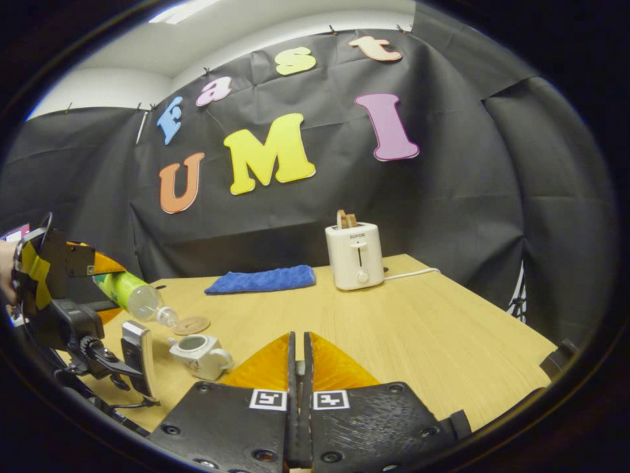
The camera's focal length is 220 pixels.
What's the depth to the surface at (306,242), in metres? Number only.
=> 0.745
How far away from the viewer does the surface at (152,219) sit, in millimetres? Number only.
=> 871
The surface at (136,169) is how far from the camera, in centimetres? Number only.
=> 89.4
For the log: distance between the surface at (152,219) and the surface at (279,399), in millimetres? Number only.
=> 1195
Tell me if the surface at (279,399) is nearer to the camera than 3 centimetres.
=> nope
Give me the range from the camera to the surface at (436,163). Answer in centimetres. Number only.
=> 56.5
